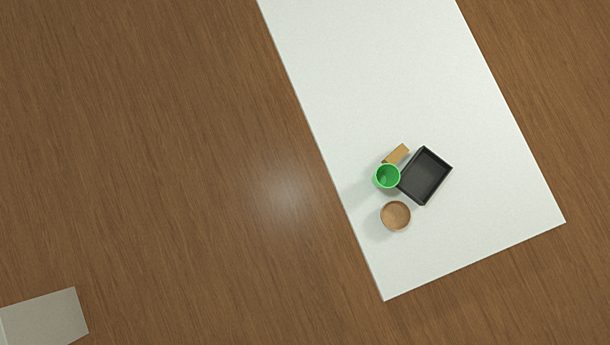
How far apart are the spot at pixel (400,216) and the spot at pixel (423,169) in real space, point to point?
15 centimetres
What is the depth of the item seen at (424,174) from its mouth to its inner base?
3 centimetres
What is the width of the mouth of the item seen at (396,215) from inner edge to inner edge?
8 centimetres
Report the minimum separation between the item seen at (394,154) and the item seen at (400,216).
9 centimetres
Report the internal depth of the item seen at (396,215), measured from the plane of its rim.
3 centimetres
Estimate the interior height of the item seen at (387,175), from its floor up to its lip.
10 centimetres
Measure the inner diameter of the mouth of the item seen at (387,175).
6 centimetres
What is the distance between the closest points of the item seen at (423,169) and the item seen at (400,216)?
3 centimetres
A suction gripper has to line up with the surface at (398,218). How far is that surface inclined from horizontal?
0°
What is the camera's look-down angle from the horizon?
82°
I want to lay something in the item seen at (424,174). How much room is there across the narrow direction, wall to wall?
9 centimetres
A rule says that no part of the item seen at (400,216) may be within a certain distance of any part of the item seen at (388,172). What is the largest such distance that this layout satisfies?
4 centimetres
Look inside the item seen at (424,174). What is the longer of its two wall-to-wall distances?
13 centimetres
